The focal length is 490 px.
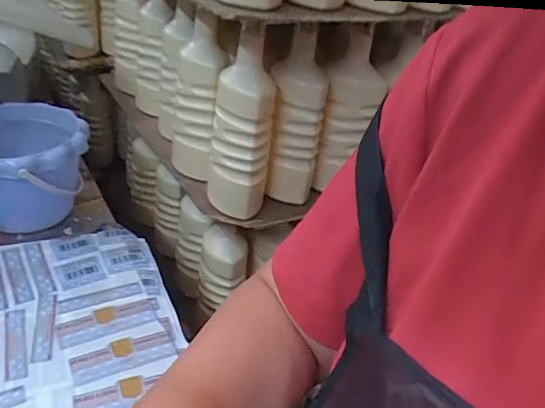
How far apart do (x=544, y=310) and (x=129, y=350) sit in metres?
0.355

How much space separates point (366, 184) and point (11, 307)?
38.2 centimetres

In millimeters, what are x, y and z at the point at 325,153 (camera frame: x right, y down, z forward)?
(70, -68, 667)

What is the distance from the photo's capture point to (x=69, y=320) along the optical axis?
18.40 inches

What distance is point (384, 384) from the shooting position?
0.809 feet

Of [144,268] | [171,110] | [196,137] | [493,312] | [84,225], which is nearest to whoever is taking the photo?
[493,312]

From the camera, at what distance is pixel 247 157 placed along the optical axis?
0.588m

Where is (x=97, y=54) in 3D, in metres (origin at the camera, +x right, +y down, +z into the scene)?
(-0.433, -0.370, 1.187)

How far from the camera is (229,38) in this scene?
0.663 meters

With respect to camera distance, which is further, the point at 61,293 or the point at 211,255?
the point at 211,255

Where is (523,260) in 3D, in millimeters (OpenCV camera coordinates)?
(105, 24, 214)

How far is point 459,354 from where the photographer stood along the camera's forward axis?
22.4cm

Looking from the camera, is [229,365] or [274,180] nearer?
[229,365]

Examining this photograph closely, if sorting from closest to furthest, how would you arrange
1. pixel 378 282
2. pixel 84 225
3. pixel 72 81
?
pixel 378 282 → pixel 84 225 → pixel 72 81

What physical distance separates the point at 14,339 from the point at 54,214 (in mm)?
173

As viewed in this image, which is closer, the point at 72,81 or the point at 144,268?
the point at 144,268

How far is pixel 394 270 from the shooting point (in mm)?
258

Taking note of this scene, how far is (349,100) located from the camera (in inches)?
25.78

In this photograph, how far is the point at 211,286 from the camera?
765mm

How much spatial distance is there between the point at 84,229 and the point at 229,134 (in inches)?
8.55

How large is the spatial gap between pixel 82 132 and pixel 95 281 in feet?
0.575

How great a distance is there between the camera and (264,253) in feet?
2.498
